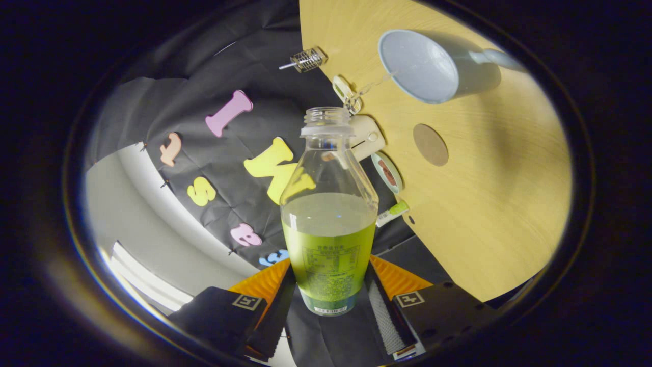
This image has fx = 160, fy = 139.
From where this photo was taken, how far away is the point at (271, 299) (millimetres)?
Around 68 millimetres
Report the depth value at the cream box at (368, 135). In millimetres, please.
Around 473 millimetres
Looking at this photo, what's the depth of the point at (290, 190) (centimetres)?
Around 9.4 centimetres
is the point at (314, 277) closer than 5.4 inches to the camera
Yep
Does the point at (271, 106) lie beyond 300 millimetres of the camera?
Yep
